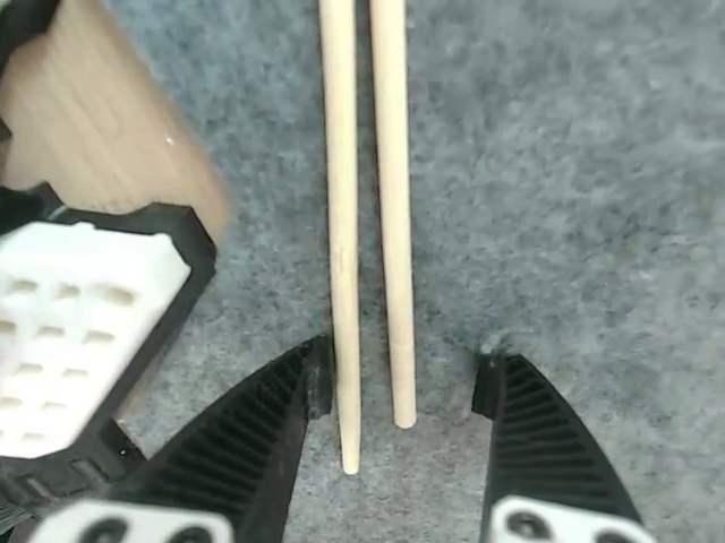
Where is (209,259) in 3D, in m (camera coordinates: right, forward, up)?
(-0.036, 0.111, 0.003)

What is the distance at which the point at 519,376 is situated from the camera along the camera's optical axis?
4.39 inches

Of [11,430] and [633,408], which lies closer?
[11,430]

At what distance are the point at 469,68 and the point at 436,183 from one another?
0.072ft

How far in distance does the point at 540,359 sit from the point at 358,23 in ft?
0.28

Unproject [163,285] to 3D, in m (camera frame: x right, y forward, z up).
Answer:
(-0.041, 0.100, -0.003)

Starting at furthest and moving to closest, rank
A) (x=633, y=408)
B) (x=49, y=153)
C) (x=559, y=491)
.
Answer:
(x=633, y=408) → (x=49, y=153) → (x=559, y=491)

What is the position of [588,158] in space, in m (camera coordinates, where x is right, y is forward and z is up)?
(0.042, 0.100, 0.022)

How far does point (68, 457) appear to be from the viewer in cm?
13.4

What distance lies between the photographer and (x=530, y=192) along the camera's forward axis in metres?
0.10

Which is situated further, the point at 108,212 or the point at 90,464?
the point at 90,464

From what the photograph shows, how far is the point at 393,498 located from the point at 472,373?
0.05 m

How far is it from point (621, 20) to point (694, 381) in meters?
0.09

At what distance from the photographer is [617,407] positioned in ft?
0.43

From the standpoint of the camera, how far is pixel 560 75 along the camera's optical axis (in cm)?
9.3

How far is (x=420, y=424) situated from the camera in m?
0.13

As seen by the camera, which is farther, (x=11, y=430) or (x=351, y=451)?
(x=351, y=451)

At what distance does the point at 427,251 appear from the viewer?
0.361ft

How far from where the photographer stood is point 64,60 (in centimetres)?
9.6

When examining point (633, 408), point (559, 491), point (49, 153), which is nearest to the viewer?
point (559, 491)

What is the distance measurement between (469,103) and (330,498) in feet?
0.38

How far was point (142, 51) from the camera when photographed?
0.302 feet

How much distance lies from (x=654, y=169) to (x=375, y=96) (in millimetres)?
57
